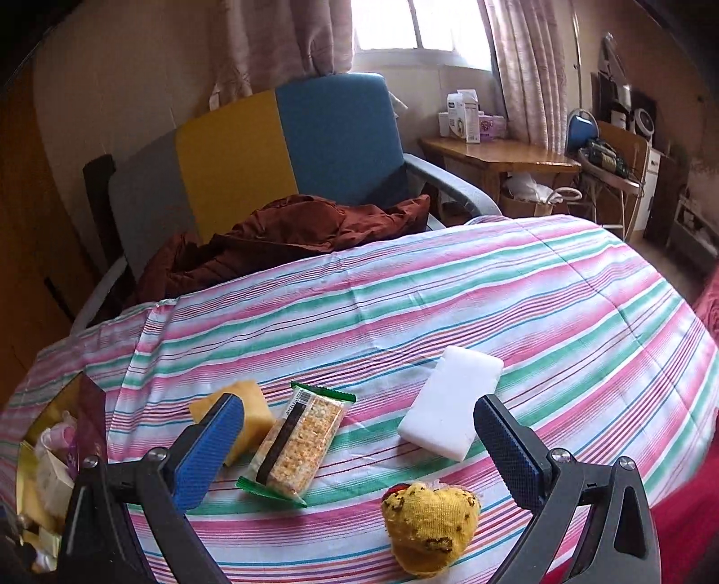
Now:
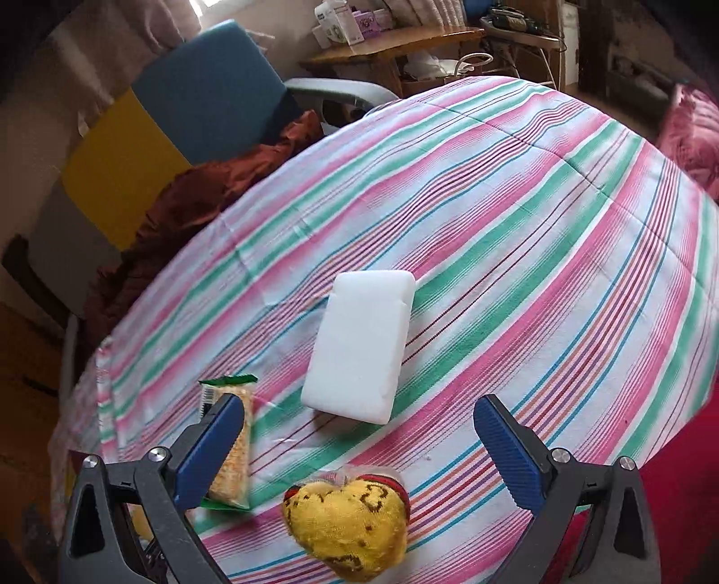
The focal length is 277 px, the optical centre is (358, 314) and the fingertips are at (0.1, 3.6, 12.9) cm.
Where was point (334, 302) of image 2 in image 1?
[442, 364]
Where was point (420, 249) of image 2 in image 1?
[507, 348]
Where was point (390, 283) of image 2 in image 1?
[488, 364]
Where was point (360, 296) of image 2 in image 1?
[463, 366]
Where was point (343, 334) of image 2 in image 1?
[444, 388]
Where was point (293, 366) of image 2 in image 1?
[388, 402]
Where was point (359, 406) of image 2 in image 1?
[445, 443]
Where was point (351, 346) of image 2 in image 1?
[452, 399]
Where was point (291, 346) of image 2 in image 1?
[390, 386]
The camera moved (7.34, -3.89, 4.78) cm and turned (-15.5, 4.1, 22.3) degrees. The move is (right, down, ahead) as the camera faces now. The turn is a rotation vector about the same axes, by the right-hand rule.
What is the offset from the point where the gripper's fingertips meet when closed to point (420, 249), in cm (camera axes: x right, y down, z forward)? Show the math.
Same point in image 1: (507, 348)
Lens distortion: too large to triangulate
Depth by eye ≈ 20.3 cm
Right of the camera ≈ 4.8 cm
Down from the camera ≈ -5.0 cm
Offset = (right, down, depth) - fingertips = (4.8, -5.0, 20.3) - (0.1, 3.6, 12.9) = (4.7, -8.6, 7.4) cm
Between the fingers? no
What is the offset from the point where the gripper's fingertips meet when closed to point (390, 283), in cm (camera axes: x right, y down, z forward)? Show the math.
Same point in image 1: (488, 364)
Lens distortion: too large to triangulate
Depth by eye ≈ 17.6 cm
Right of the camera = (x - centre x) × depth / focal length = (390 - 358) × 17.6 / 277 = 2.0 cm
Down from the camera = (y - centre y) × depth / focal length = (283 - 314) × 17.6 / 277 = -2.0 cm
Offset = (right, down, depth) - fingertips = (2.0, -2.0, 17.6) - (0.1, 3.6, 12.9) = (1.9, -5.6, 4.7) cm
Between the fingers? no
